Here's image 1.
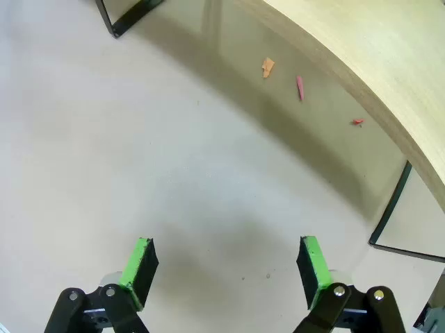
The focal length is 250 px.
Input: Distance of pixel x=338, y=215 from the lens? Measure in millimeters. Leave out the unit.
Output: 263
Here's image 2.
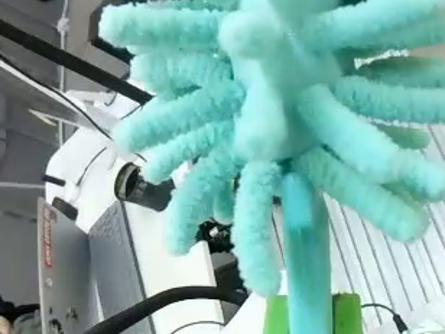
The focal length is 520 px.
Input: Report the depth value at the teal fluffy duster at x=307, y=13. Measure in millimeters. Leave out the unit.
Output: 91
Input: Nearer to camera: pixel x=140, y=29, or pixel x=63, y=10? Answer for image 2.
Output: pixel x=140, y=29
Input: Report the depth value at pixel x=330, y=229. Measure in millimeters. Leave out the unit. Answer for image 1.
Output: 260
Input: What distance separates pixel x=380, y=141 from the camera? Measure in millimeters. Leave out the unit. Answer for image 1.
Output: 280
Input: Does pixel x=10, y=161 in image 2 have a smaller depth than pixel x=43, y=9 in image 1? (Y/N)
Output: N
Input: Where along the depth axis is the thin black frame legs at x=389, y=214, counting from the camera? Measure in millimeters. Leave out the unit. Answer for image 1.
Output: 270
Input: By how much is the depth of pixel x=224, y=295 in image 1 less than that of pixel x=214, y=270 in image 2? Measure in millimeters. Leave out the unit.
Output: 739
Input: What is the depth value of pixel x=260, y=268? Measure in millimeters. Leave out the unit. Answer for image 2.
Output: 105
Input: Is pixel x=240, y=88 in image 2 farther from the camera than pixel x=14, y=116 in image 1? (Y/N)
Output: N
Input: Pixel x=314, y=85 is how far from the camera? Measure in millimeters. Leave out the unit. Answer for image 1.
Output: 274
